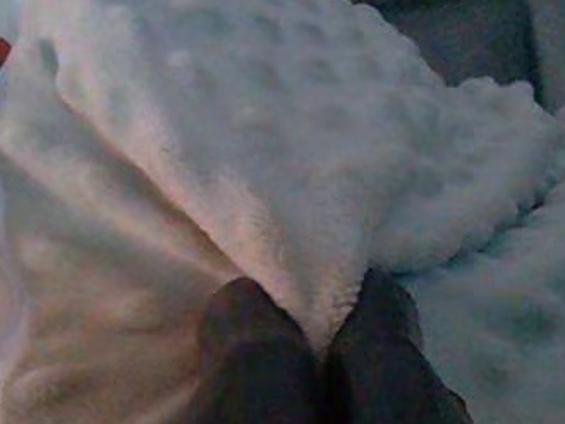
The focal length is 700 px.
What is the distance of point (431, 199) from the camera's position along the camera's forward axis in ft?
0.411

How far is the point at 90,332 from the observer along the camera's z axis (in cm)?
10.2

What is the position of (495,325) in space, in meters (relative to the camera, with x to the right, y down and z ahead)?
(0.033, 0.018, 0.108)

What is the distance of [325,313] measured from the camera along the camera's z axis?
88mm

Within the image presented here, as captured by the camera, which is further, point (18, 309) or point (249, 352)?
point (18, 309)

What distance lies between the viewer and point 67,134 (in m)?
0.121

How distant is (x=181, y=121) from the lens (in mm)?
113

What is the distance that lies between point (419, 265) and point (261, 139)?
3.3cm

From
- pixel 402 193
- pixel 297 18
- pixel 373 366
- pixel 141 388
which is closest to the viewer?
pixel 373 366

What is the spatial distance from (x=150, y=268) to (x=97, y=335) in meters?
0.013

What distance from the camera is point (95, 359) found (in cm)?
9.9

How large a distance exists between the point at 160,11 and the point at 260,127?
40 mm

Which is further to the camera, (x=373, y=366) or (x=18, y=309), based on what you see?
(x=18, y=309)

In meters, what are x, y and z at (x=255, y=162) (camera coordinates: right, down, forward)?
(-0.004, -0.008, 0.109)

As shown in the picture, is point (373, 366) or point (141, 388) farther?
point (141, 388)

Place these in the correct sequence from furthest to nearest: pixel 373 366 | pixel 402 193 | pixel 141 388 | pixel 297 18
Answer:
pixel 297 18
pixel 402 193
pixel 141 388
pixel 373 366

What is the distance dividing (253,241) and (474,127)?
8.2 cm

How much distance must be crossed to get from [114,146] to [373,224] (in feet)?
0.145

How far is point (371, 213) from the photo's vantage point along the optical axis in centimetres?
10.9

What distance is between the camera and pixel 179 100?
0.117 meters

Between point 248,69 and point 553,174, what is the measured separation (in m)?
0.070

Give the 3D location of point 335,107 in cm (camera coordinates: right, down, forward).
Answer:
(1.0, -2.0, 13.6)

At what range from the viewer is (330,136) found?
0.406 ft
